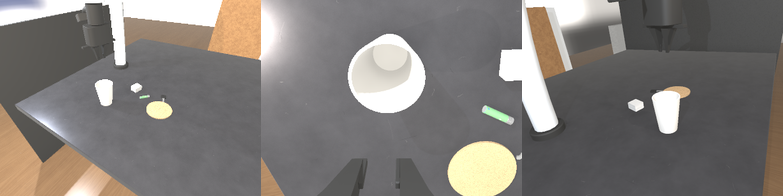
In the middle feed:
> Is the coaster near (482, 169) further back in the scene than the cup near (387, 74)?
yes
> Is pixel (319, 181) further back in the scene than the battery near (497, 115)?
yes
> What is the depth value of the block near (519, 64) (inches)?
11.3in
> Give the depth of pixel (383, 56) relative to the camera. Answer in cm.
30.6cm
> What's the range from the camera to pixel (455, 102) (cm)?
33.3cm
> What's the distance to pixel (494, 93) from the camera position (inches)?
12.8in
